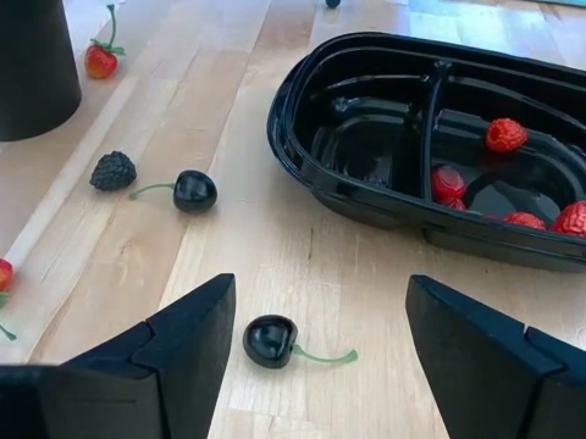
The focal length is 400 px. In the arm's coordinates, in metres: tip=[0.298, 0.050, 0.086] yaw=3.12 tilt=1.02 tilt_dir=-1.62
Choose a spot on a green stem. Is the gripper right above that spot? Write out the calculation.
Green stem: pixel (350, 357)
Going straight down, the gripper lands at: (301, 390)
Error right in the image ≈ 0.025 m
Error up in the image ≈ 0.017 m
Image right, in the arm's axes = (cos(yaw), sin(yaw)) = (cos(3.12), sin(3.12)) = (-1.000, 0.022)
Image up, in the arm's axes = (-sin(yaw), cos(yaw)) = (-0.022, -1.000)
Move = error right · image right + error up · image up = 0.025 · (-1.000, 0.022) + 0.017 · (-0.022, -1.000) = (-0.025, -0.016) m
New position = tip + move = (0.298, 0.050) + (-0.025, -0.016) = (0.273, 0.034) m
Distance to move = √((-0.025)² + (-0.016)²) = 0.030 m
Lined up (within 0.02 m)? 0.030 ≥ 0.02, so no
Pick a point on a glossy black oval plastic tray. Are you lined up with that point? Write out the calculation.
Glossy black oval plastic tray: pixel (388, 101)
Going straight down, the gripper lands at: (301, 390)
Error right in the image ≈ 0.068 m
Error up in the image ≈ 0.204 m
Image right, in the arm's axes = (cos(yaw), sin(yaw)) = (cos(3.12), sin(3.12)) = (-1.000, 0.022)
Image up, in the arm's axes = (-sin(yaw), cos(yaw)) = (-0.022, -1.000)
Move = error right · image right + error up · image up = 0.068 · (-1.000, 0.022) + 0.204 · (-0.022, -1.000) = (-0.072, -0.203) m
New position = tip + move = (0.298, 0.050) + (-0.072, -0.203) = (0.226, -0.153) m
Distance to move = √((-0.072)² + (-0.203)²) = 0.215 m
Lined up (within 0.02 m)? 0.215 ≥ 0.02, so no
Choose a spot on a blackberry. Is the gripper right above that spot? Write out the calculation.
Blackberry: pixel (115, 174)
Going straight down, the gripper lands at: (301, 390)
Error right in the image ≈ -0.113 m
Error up in the image ≈ 0.119 m
Image right, in the arm's axes = (cos(yaw), sin(yaw)) = (cos(3.12), sin(3.12)) = (-1.000, 0.022)
Image up, in the arm's axes = (-sin(yaw), cos(yaw)) = (-0.022, -1.000)
Move = error right · image right + error up · image up = -0.113 · (-1.000, 0.022) + 0.119 · (-0.022, -1.000) = (0.110, -0.121) m
New position = tip + move = (0.298, 0.050) + (0.110, -0.121) = (0.408, -0.071) m
Distance to move = √(0.110² + (-0.121)²) = 0.164 m
Lined up (within 0.02 m)? 0.164 ≥ 0.02, so no
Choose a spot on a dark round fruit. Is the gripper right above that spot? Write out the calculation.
Dark round fruit: pixel (193, 188)
Going straight down, the gripper lands at: (301, 390)
Error right in the image ≈ -0.062 m
Error up in the image ≈ 0.106 m
Image right, in the arm's axes = (cos(yaw), sin(yaw)) = (cos(3.12), sin(3.12)) = (-1.000, 0.022)
Image up, in the arm's axes = (-sin(yaw), cos(yaw)) = (-0.022, -1.000)
Move = error right · image right + error up · image up = -0.062 · (-1.000, 0.022) + 0.106 · (-0.022, -1.000) = (0.060, -0.107) m
New position = tip + move = (0.298, 0.050) + (0.060, -0.107) = (0.358, -0.057) m
Distance to move = √(0.060² + (-0.107)²) = 0.123 m
Lined up (within 0.02 m)? 0.123 ≥ 0.02, so no
